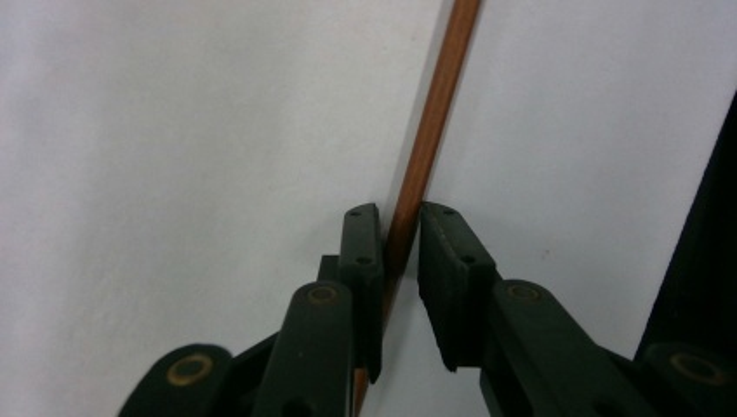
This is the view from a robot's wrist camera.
1. Find the depth of the spot at (x=390, y=289). Give it in cm. Tell me briefly.
Approximately 11.2 centimeters.
2. Find the depth of the spot at (x=652, y=254). Give it in cm. Tell me briefly.
Approximately 10.9 centimeters.
3. Find the depth of the spot at (x=106, y=261). Give it in cm. Tell me briefly.
Approximately 11.3 centimeters.
4. Find the depth of the spot at (x=682, y=259). Give it in cm. Tell me briefly.
Approximately 11.1 centimeters.
5. Find the depth of the spot at (x=80, y=296). Give it in cm. Tell me briefly.
Approximately 11.4 centimeters.
6. Find the depth of the spot at (x=418, y=150). Give it in cm. Tell me briefly.
Approximately 10.8 centimeters.
7. Find the distance between the spot at (x=390, y=289) and the spot at (x=652, y=254). Give it in cm. Tell me briefly.
I get 7.7 centimeters.
8. The spot at (x=331, y=230): less than 20 centimeters from camera? (Y/N)
Y
